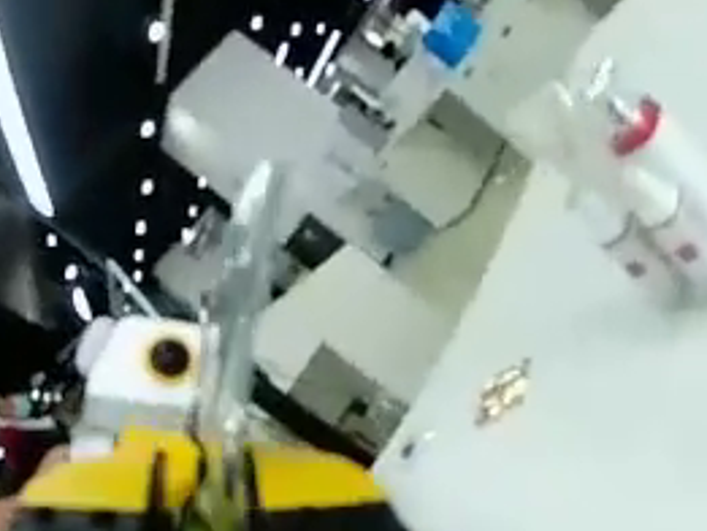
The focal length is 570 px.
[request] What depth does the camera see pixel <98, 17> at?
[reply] Estimated at 3.08 m.
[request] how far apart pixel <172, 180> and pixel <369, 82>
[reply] Straight line: 2.11 m.
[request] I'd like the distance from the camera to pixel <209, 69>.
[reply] It's roughly 4.78 m from the lens.
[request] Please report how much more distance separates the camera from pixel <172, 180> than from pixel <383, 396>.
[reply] 2.99 m farther.
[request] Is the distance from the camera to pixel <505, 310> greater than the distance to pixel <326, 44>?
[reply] no
